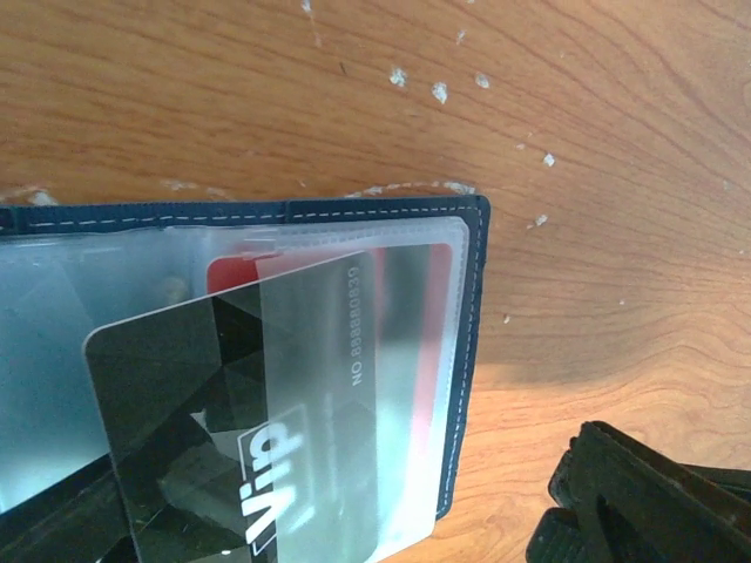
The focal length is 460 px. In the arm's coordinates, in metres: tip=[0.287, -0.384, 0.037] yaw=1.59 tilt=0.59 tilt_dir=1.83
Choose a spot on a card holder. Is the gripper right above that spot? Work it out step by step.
Card holder: pixel (87, 269)
Spot straight below the gripper: (357, 430)
Gap right in the picture ≈ -0.044 m
Gap up in the picture ≈ 0.041 m
Picture right, in the arm's axes = (cos(yaw), sin(yaw)) = (cos(1.59), sin(1.59)) = (-0.019, 1.000)
Picture up, in the arm's axes = (-sin(yaw), cos(yaw)) = (-1.000, -0.019)
Move = gap right · picture right + gap up · picture up = -0.044 · (-0.019, 1.000) + 0.041 · (-1.000, -0.019) = (-0.040, -0.045) m
Goal = tip + move = (0.287, -0.384) + (-0.040, -0.045) = (0.247, -0.429) m
Distance to move = √((-0.040)² + (-0.045)²) = 0.060 m
Lined up (within 0.02 m)? 0.060 ≥ 0.02, so no
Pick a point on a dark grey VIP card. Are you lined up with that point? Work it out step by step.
Dark grey VIP card: pixel (236, 393)
Spot straight below the gripper: (357, 430)
Gap right in the picture ≈ -0.027 m
Gap up in the picture ≈ 0.022 m
Picture right, in the arm's axes = (cos(yaw), sin(yaw)) = (cos(1.59), sin(1.59)) = (-0.019, 1.000)
Picture up, in the arm's axes = (-sin(yaw), cos(yaw)) = (-1.000, -0.019)
Move = gap right · picture right + gap up · picture up = -0.027 · (-0.019, 1.000) + 0.022 · (-1.000, -0.019) = (-0.021, -0.027) m
Goal = tip + move = (0.287, -0.384) + (-0.021, -0.027) = (0.266, -0.411) m
Distance to move = √((-0.021)² + (-0.027)²) = 0.034 m
Lined up (within 0.02 m)? 0.034 ≥ 0.02, so no
